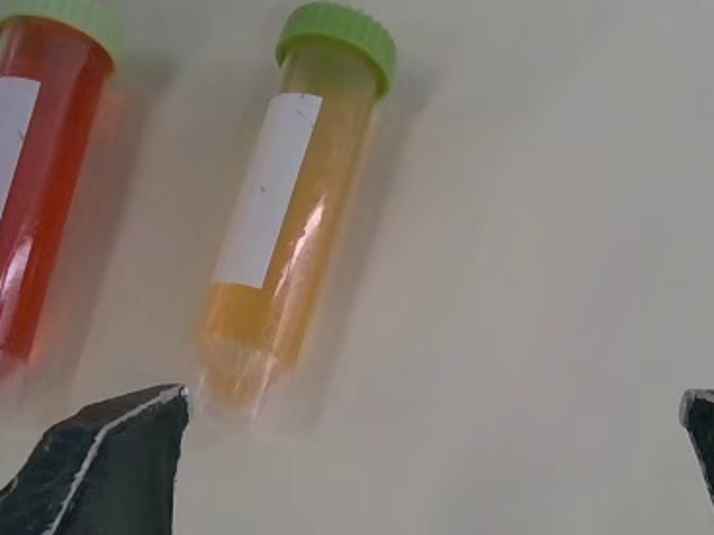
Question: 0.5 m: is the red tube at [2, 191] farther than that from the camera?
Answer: no

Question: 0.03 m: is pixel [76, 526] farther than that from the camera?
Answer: yes

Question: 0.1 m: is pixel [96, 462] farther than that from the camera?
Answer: no

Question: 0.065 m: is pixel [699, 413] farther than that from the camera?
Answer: yes

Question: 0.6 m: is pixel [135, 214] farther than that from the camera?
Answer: no

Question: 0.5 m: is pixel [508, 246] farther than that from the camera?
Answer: no

